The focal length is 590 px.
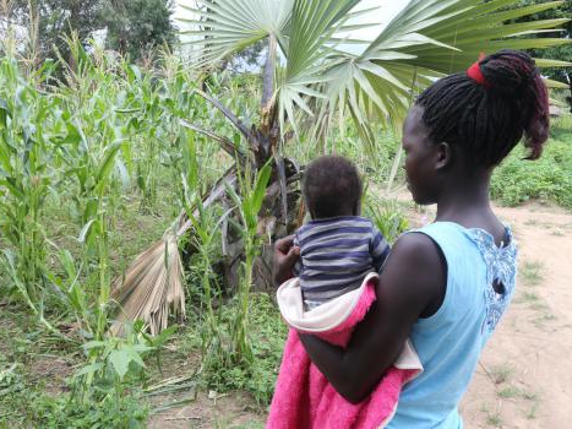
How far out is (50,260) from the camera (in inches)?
167

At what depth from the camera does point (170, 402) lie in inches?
112

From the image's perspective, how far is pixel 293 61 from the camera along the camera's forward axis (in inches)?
127

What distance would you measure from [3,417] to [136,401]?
0.57 m

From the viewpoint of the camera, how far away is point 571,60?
1497cm

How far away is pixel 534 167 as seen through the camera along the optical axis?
10444 millimetres

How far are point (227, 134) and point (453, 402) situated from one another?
18.7 feet

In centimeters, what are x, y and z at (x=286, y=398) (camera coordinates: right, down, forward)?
(0, 44, 139)

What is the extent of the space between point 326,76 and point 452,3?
30.3 inches

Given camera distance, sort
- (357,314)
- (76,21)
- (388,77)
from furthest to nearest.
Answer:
(76,21), (388,77), (357,314)

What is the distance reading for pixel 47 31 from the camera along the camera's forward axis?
1898cm

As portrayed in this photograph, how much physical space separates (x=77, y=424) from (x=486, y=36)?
8.46ft

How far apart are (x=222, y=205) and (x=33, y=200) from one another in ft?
4.14

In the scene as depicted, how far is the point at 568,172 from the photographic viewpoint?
33.1ft

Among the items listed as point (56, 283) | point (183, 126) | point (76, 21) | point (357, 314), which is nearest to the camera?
point (357, 314)

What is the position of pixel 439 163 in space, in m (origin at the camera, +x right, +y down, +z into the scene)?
(0.29, -0.10, 1.14)

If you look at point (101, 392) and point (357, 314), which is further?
point (101, 392)

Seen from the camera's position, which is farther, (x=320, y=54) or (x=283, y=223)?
(x=283, y=223)

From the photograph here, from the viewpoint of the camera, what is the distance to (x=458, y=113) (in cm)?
111

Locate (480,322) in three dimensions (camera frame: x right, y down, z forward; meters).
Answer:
(0.37, 0.20, 1.14)

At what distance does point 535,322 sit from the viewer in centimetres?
473

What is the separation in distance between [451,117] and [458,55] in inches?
85.9

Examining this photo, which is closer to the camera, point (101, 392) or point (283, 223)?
point (101, 392)
